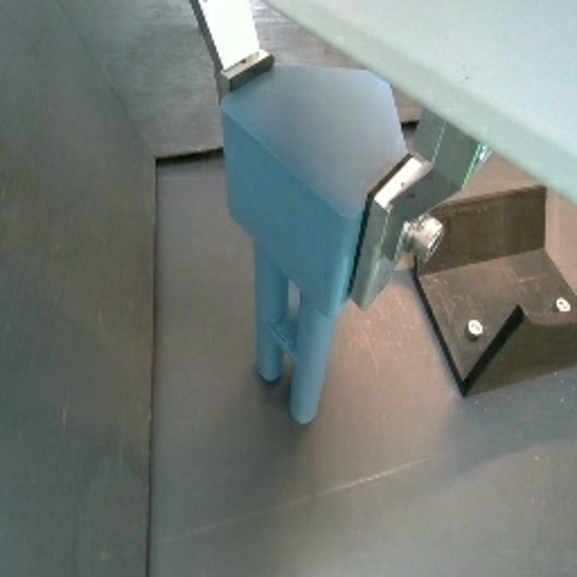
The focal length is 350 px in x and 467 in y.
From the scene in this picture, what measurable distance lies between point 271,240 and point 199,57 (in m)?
0.248

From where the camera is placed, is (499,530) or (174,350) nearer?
(499,530)

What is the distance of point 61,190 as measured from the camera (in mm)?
234

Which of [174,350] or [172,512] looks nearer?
[172,512]

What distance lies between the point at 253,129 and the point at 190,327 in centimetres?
15.9

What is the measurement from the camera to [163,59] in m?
0.330

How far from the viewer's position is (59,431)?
0.576ft

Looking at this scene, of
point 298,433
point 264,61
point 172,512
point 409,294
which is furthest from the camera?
point 409,294

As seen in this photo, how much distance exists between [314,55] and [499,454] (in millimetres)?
305

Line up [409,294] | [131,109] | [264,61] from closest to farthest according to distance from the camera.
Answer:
1. [264,61]
2. [409,294]
3. [131,109]

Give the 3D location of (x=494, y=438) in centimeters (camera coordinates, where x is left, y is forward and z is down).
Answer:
(-14.0, 22.9, 7.2)

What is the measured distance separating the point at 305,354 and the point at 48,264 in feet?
0.512

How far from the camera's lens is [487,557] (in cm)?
19.7

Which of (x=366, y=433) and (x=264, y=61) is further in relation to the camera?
(x=366, y=433)

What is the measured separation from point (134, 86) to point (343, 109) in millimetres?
264

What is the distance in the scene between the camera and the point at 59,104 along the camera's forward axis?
0.263 meters

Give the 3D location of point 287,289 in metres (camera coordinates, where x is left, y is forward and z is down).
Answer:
(-0.003, 0.189, -0.001)

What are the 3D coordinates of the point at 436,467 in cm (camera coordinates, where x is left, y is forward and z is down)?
(-9.7, 22.0, 8.3)

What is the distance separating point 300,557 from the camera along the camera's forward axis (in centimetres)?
19.5

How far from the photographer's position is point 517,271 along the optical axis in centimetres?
28.6

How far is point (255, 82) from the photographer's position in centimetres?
13.8

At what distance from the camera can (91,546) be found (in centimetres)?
16.7

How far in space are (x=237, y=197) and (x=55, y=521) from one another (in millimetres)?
138
